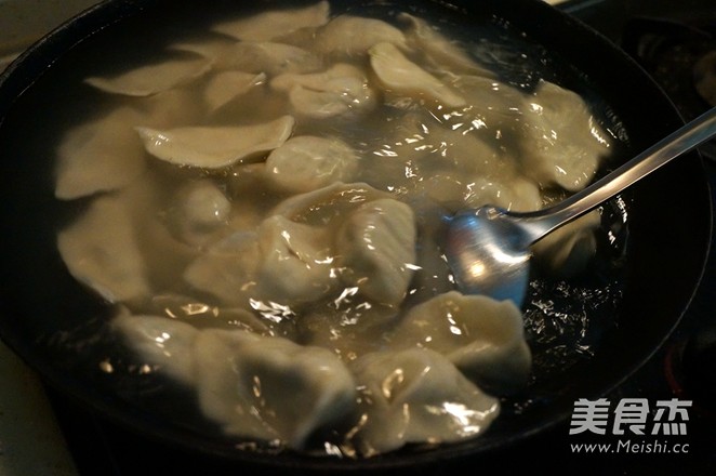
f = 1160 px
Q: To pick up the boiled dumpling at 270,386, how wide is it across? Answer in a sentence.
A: Edge to edge, the boiled dumpling at 270,386 spans 4.1 cm.
